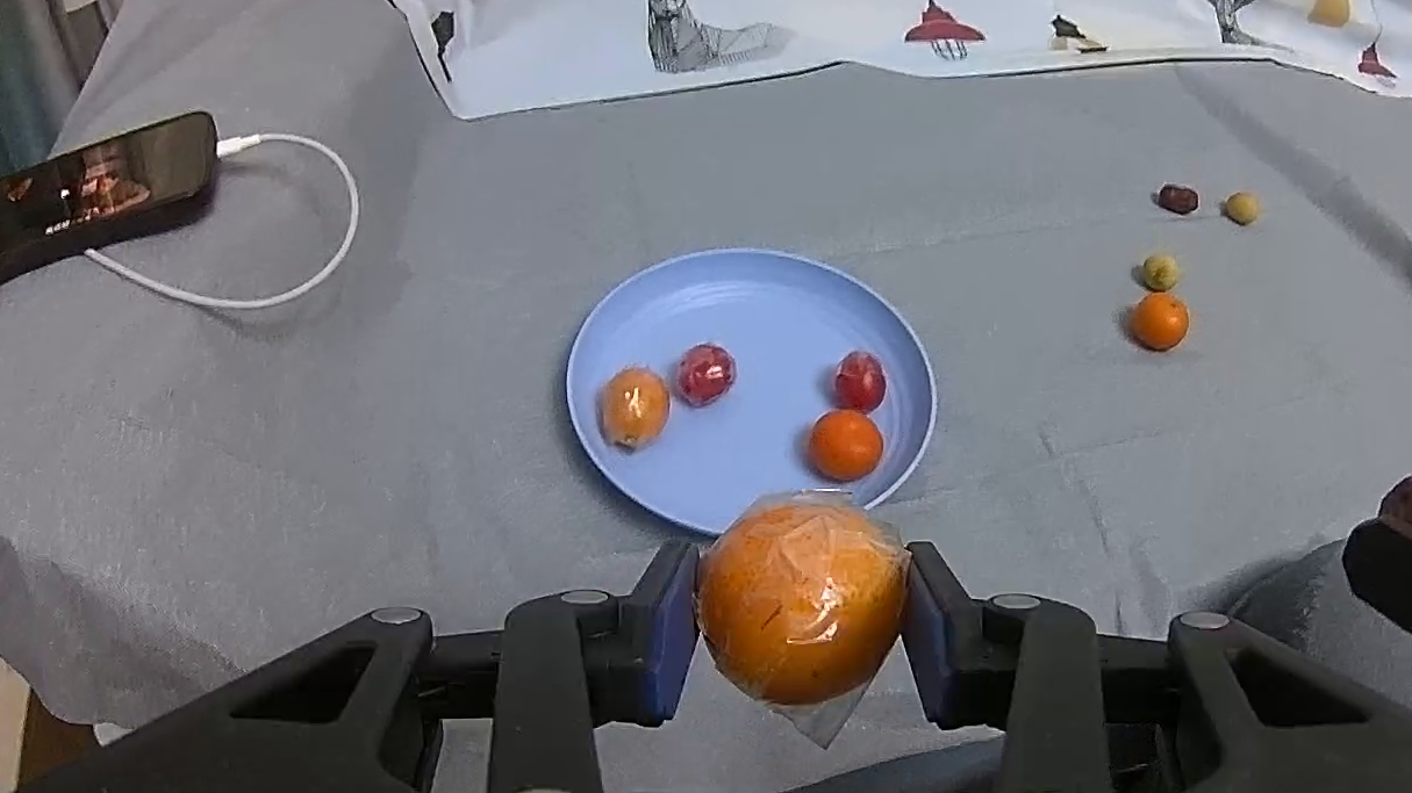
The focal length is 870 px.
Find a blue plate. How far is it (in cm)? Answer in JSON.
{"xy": [715, 304], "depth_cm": 51.0}
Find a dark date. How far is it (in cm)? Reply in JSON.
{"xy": [1176, 196], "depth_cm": 63.3}
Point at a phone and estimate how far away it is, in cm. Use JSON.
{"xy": [76, 200], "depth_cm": 28.7}
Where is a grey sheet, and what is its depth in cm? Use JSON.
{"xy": [1063, 136], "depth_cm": 68.0}
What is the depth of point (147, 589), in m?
0.229
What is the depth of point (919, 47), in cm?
75.1
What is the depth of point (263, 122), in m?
0.371
